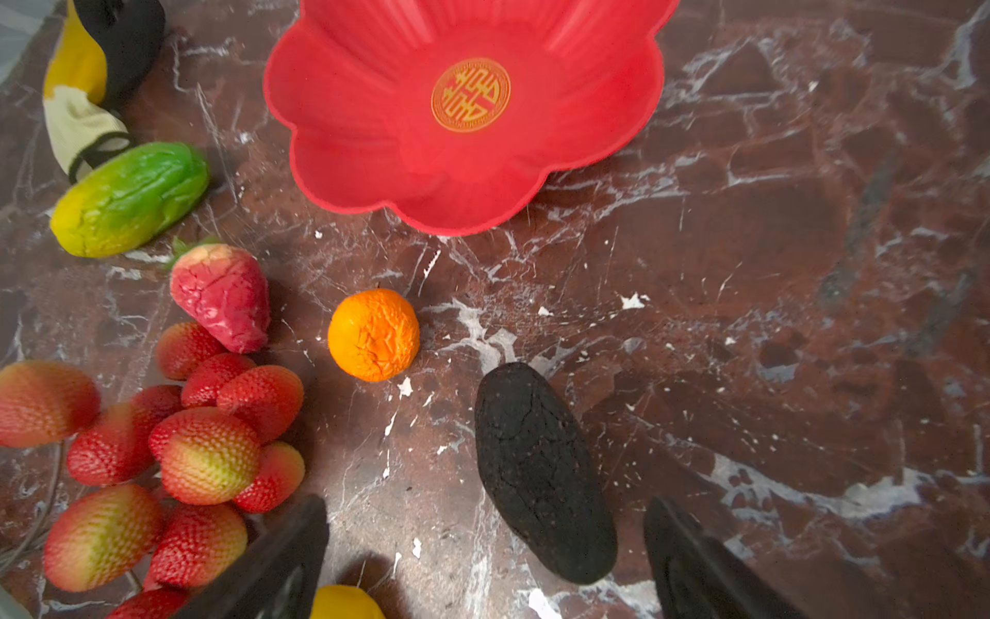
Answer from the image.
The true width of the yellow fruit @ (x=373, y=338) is 0.048 metres.
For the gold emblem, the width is 0.059 metres.
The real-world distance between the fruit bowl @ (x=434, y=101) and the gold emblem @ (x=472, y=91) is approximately 0.029 metres.
